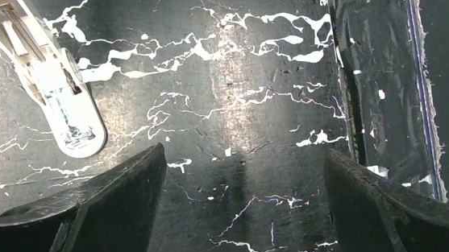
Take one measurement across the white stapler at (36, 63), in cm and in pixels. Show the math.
Physical size ≈ 2.8 cm
Endpoints: (18, 75), (63, 47)
Apparent size = √((63 - 18)² + (75 - 47)²) = 53 px
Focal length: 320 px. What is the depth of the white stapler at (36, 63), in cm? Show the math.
Distance = focal length × physical size / apparent size = 320 × 2.8 / 53 = 16.9 cm
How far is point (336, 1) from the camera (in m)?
0.260
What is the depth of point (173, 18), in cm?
22.3
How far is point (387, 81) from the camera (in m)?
0.266
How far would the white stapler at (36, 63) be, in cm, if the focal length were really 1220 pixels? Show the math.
Distance = focal length × physical size / apparent size = 1220 × 2.8 / 53 = 64.5 cm
